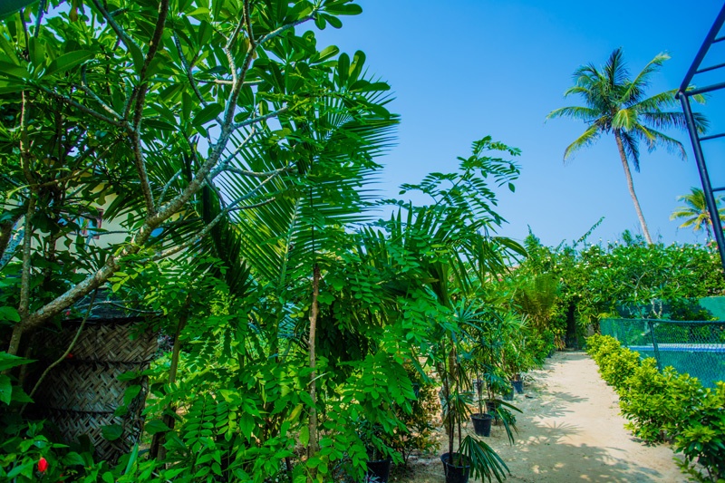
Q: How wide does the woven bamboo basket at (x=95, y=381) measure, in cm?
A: about 80.8 cm
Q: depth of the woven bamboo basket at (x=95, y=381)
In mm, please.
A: about 2472 mm
